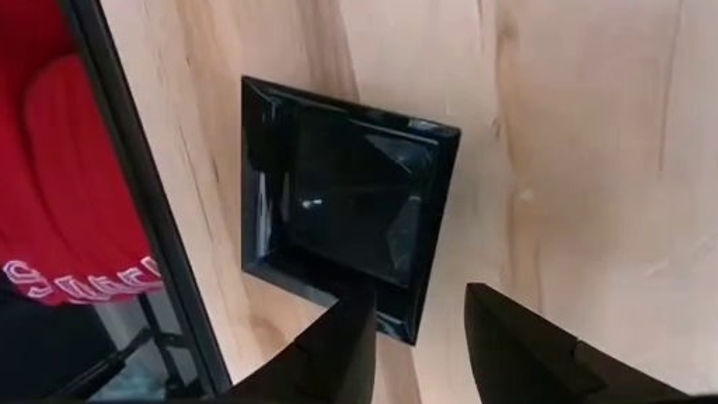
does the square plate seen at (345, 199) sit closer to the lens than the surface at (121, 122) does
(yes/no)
yes

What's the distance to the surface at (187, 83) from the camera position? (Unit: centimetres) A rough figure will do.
16 centimetres

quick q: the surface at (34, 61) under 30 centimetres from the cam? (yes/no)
no

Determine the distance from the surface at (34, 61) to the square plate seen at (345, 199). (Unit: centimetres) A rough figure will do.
42 centimetres

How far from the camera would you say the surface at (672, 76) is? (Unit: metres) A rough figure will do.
0.09 metres

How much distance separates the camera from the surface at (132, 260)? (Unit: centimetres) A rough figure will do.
42 centimetres

